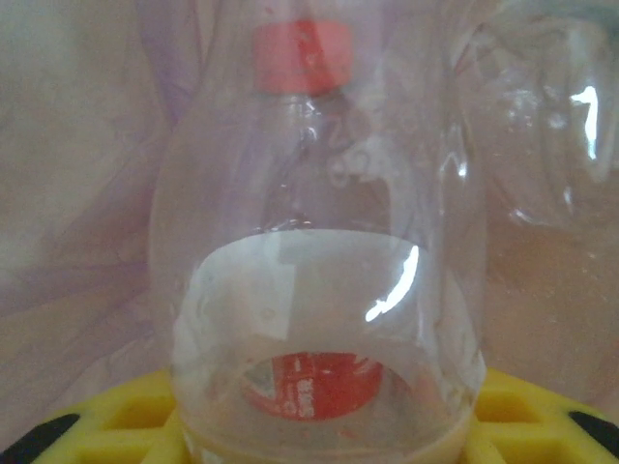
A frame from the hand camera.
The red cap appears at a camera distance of 25.1 centimetres.
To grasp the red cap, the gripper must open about 6.6 centimetres.
